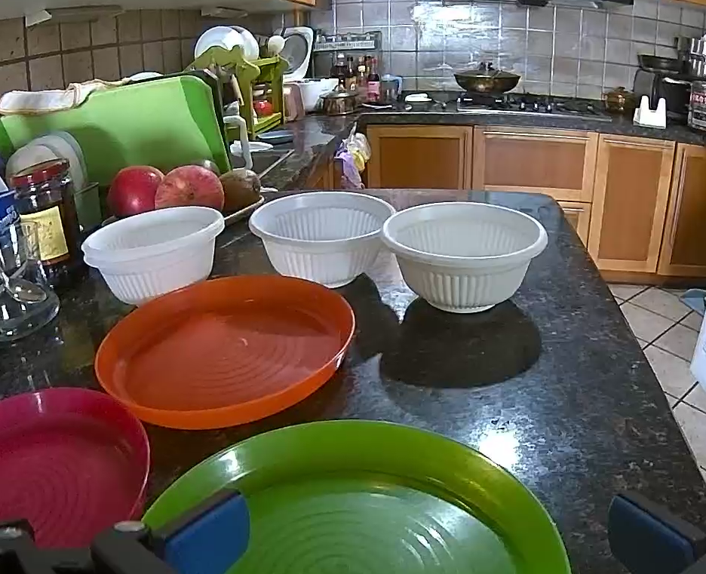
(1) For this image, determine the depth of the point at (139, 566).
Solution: 0.072 meters
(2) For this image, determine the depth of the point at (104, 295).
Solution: 0.523 meters
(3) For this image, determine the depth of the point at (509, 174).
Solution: 2.587 meters
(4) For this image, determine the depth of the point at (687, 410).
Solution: 1.770 meters
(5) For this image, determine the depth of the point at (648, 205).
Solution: 2.502 meters
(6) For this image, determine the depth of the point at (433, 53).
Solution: 2.932 meters
